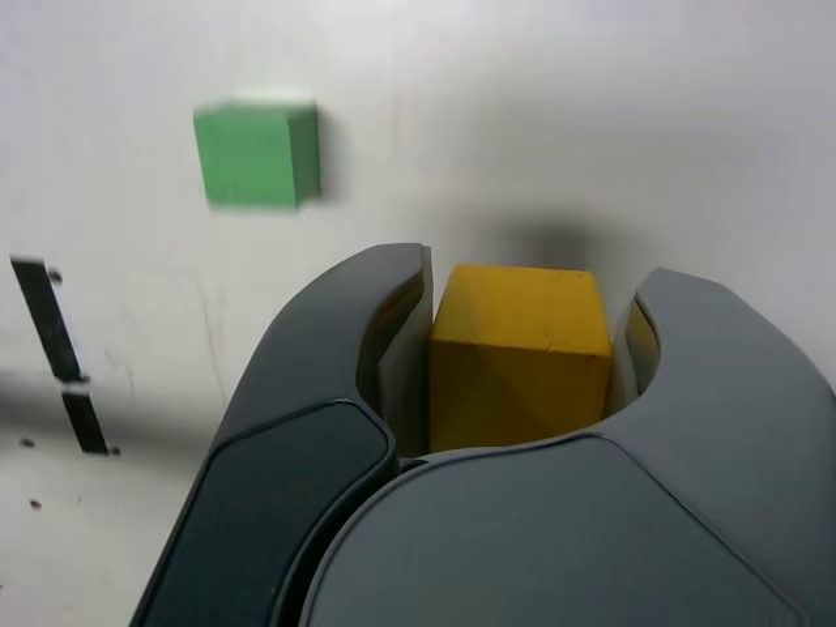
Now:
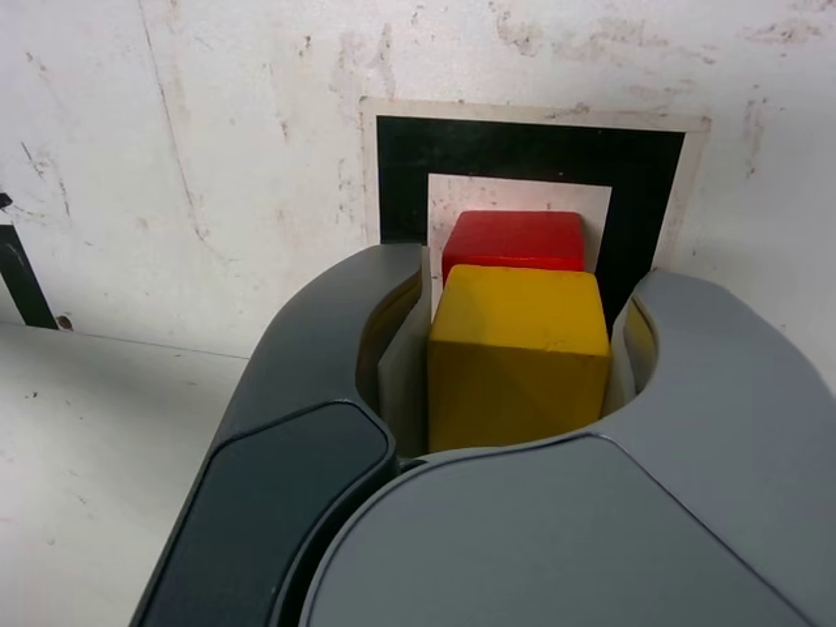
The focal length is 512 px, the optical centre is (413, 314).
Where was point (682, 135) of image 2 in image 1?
hidden
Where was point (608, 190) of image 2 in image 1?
hidden
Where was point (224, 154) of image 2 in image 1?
hidden
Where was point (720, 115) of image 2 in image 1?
hidden
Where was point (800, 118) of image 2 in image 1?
hidden
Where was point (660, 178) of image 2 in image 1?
hidden
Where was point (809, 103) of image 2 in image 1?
hidden
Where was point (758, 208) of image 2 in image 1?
hidden
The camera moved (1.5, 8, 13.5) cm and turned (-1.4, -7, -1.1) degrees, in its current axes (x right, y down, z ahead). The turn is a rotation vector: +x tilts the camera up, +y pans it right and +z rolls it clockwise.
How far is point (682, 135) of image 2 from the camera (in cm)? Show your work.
Same point in image 1: hidden, so can't triangulate
Depth: about 15.3 cm
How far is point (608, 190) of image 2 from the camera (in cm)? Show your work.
Same point in image 1: hidden, so can't triangulate
Depth: about 16.6 cm
